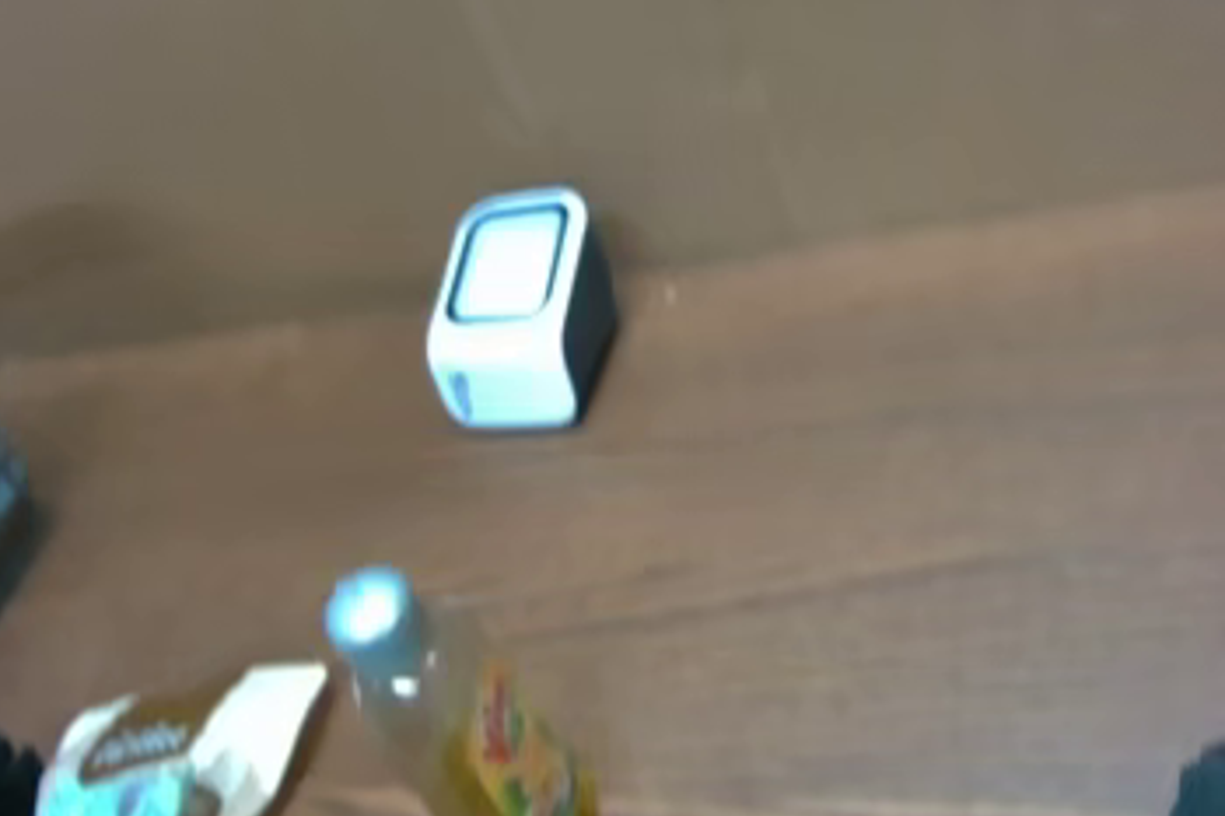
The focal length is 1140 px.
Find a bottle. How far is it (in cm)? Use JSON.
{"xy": [498, 782], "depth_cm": 41.5}
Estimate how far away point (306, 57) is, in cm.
71.9
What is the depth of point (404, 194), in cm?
77.8
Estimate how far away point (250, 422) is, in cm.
78.8
